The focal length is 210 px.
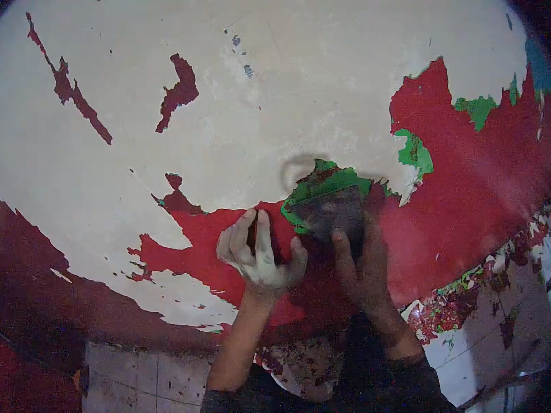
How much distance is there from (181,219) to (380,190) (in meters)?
0.23

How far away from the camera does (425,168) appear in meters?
0.21

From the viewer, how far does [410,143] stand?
189mm

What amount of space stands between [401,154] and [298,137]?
0.394ft

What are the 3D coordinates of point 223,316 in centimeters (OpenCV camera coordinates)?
(-12.2, 26.4, 45.1)

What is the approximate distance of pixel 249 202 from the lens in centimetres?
22.3

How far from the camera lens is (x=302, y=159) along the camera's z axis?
195 mm

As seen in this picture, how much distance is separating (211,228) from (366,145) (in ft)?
0.63

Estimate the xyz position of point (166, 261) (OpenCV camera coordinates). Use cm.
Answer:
(-16.0, 8.1, 27.8)

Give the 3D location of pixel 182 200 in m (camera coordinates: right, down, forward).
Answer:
(-0.097, -0.006, 0.207)

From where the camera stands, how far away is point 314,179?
21.2cm

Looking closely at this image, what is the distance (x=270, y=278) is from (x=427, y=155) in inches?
9.44

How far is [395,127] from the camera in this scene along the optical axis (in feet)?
0.57

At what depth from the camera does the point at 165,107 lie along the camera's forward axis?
140mm

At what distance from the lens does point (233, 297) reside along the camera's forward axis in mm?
371

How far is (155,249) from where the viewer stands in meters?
0.26
